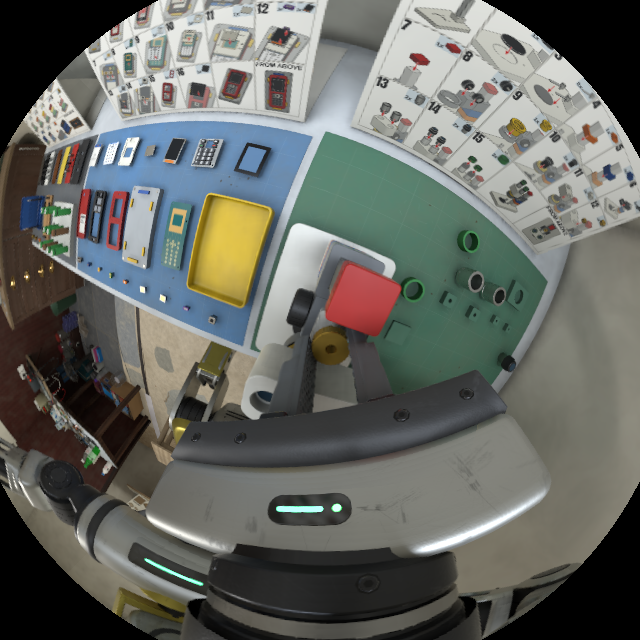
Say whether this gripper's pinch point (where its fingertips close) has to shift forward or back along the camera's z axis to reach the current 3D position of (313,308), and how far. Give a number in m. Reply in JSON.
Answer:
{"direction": "forward", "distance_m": 0.022}

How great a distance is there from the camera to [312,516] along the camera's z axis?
0.032 meters

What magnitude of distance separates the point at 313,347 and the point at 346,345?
0.072ft

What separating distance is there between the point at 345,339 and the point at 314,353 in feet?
0.076

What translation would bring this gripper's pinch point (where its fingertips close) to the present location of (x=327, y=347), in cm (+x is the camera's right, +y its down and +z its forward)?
(-0.2, 0.3, -0.2)

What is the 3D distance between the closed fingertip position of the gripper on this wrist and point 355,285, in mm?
58

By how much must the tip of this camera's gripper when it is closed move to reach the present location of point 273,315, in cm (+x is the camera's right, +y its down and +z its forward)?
(-7.5, -2.2, 15.4)

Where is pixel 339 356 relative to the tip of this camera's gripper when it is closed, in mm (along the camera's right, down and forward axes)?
(6, 9, -8)

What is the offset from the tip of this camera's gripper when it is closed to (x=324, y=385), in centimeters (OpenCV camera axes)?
(-0.4, 3.4, 0.7)

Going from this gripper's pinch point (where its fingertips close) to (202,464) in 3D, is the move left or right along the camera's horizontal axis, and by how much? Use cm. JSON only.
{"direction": "left", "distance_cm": 4.5}

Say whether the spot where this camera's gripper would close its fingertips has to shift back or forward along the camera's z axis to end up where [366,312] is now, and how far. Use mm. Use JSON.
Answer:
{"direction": "back", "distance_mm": 41}

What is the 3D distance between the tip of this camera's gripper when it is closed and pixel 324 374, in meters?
0.035

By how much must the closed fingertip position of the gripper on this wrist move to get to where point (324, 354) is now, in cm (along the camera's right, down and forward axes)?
(-0.5, 0.7, -0.8)

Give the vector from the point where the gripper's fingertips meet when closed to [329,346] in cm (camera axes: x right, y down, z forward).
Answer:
(-0.1, 0.3, 0.1)

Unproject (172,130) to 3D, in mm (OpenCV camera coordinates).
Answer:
(-251, -322, 202)

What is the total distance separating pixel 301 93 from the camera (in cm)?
16.2

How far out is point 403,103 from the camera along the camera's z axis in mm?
151

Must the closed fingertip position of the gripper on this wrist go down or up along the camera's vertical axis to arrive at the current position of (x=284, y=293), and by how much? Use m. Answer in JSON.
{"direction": "up", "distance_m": 0.052}

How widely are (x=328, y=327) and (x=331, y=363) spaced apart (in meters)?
0.025

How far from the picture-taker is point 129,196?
243 millimetres
